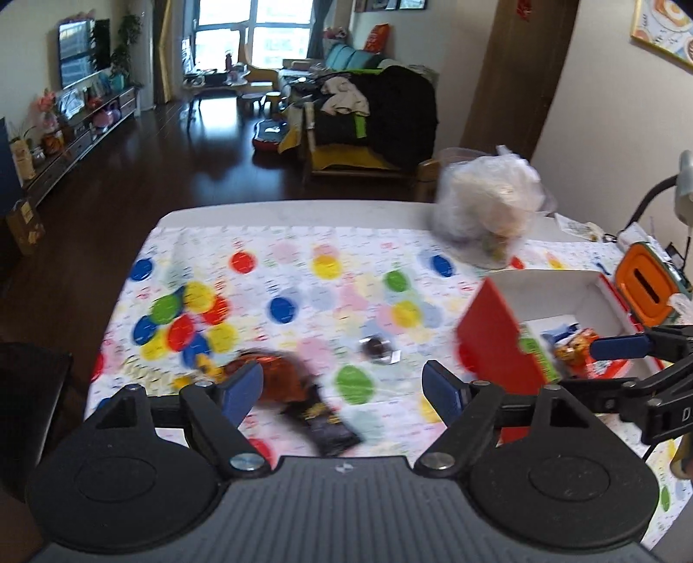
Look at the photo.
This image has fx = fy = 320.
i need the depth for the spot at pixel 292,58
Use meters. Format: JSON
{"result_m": 3.701}
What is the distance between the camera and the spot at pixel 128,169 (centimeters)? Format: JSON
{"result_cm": 212.2}
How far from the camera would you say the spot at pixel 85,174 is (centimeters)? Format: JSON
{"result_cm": 202.7}
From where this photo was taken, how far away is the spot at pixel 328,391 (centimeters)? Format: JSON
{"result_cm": 35.6}
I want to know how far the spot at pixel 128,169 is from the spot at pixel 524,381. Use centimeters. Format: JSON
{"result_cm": 289.1}
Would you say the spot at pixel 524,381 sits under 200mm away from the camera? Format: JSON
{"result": false}
